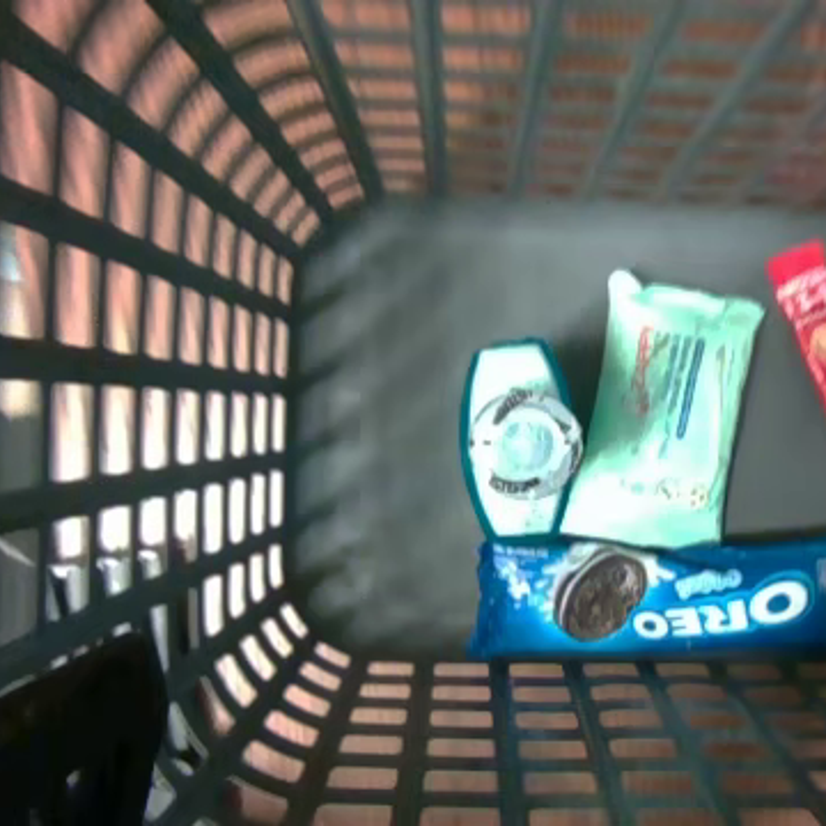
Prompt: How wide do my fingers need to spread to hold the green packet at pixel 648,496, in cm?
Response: It's about 7.1 centimetres across.

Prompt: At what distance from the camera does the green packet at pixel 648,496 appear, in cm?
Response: Depth: 36.6 centimetres.

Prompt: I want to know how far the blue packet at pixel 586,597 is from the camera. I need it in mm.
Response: Somewhere near 359 millimetres.

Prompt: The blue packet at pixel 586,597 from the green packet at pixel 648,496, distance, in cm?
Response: That's roughly 5.7 centimetres.

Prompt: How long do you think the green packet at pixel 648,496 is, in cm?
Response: I'd guess 12.8 centimetres.

